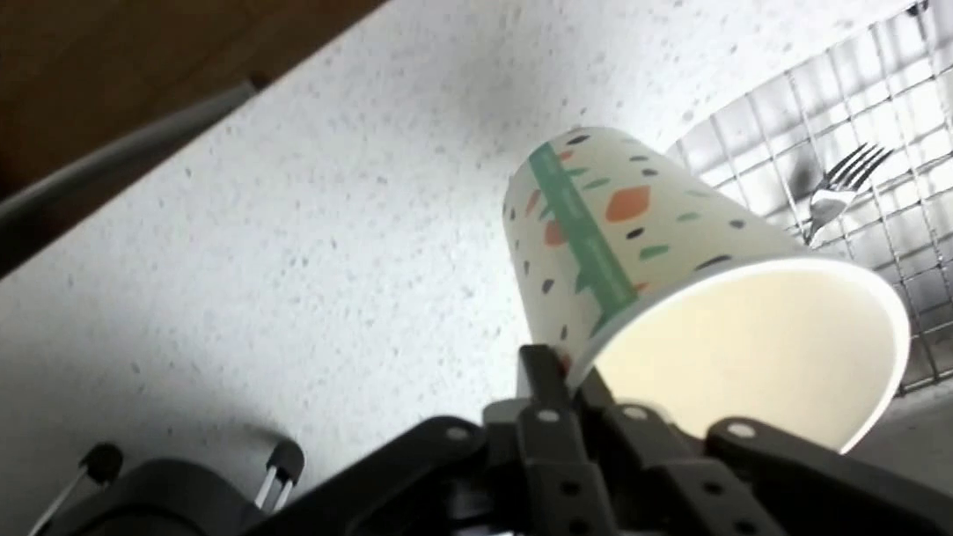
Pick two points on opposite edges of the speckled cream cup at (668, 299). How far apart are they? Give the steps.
Actual span: about 12.3 cm
Opposite edges: (503, 207), (877, 417)
Apparent span = sqrt((877 - 503)^2 + (417 - 207)^2) = 429 px
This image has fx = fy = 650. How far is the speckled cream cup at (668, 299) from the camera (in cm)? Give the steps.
Depth = focal length * actual span / apparent span = 650 * 12.3 / 429 = 18.6 cm
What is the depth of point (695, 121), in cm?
25.2
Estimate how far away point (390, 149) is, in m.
0.268
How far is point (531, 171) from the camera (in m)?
0.212
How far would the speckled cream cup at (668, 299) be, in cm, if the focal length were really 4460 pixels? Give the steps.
Depth = focal length * actual span / apparent span = 4460 * 12.3 / 429 = 127.9 cm
